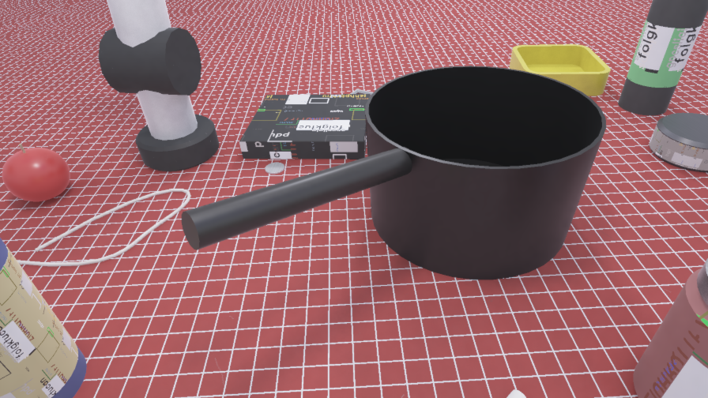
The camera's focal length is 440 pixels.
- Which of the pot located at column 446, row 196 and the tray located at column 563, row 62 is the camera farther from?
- the tray
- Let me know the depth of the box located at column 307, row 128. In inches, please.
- 21.9 inches
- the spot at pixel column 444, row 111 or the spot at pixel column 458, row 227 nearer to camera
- the spot at pixel column 458, row 227
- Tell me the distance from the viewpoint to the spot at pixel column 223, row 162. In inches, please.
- 21.6 inches
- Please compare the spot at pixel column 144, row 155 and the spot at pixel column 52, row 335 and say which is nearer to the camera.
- the spot at pixel column 52, row 335
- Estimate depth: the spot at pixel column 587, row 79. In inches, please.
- 25.2 inches
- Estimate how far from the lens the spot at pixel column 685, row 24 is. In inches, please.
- 20.7 inches
